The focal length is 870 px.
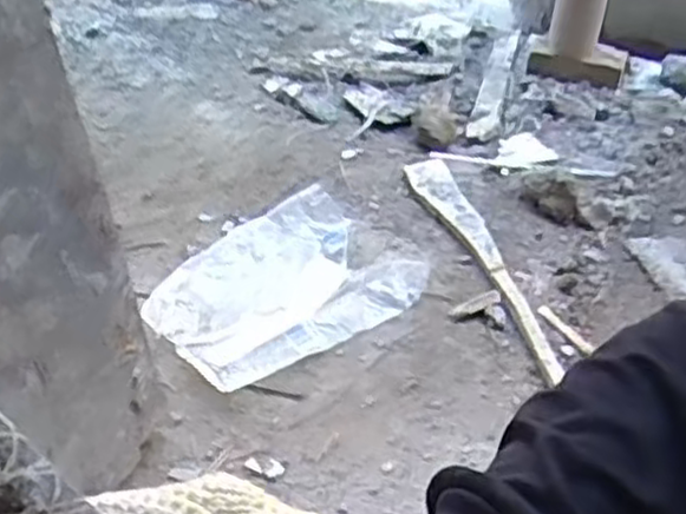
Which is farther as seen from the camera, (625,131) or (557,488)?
(625,131)

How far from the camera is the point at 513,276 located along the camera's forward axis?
86.8 centimetres

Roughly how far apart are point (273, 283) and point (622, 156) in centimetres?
47.8

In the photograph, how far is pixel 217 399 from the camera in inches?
28.72

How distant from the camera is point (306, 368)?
75.7 cm

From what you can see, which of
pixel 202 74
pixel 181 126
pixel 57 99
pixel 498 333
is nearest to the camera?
pixel 57 99

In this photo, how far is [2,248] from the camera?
19.50 inches

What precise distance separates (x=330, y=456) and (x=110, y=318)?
20.6cm

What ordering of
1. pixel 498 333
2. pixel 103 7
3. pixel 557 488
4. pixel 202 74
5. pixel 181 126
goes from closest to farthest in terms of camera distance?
pixel 557 488 → pixel 498 333 → pixel 181 126 → pixel 202 74 → pixel 103 7

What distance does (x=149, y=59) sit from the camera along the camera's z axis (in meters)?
1.223

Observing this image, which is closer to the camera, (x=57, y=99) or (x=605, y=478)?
(x=605, y=478)

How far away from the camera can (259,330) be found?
0.802 meters

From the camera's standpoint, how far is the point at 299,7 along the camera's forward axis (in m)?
1.399

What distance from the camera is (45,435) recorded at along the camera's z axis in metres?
0.560

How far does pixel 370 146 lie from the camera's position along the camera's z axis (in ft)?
3.514

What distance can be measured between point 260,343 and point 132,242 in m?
0.198

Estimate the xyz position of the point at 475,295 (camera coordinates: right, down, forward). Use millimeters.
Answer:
(128, 37, 834)

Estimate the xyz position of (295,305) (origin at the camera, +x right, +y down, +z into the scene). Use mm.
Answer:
(-45, 47, 828)

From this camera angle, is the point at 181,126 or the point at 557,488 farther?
the point at 181,126

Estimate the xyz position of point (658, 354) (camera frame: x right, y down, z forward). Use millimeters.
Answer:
(113, 35, 306)

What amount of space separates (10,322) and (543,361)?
45.0cm

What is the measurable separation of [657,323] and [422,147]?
0.758m

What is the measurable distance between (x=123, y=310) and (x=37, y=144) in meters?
0.149
